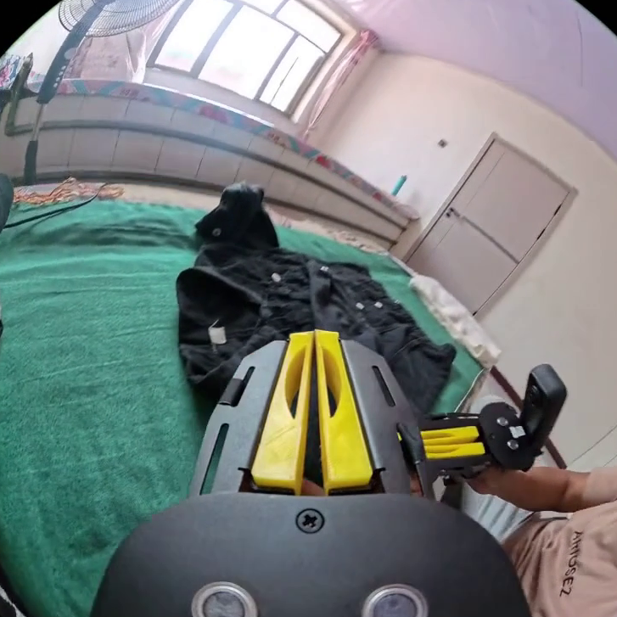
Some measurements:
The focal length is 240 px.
The point at 149,434 lies at roughly 21 centimetres from the camera.
The camera's distance to the point at 471,199 comes out to 239 centimetres.
Comparing the point at 448,192 with the point at 292,227, the object at greater depth is the point at 448,192.
From the point at 344,172 to the point at 149,434 it is 215 centimetres.
The camera is separated from the point at 151,205 by 59 centimetres.
The distance from the camera to the point at 344,172 is 186 centimetres.
The point at 251,243 lies at roughly 65 centimetres from the camera.
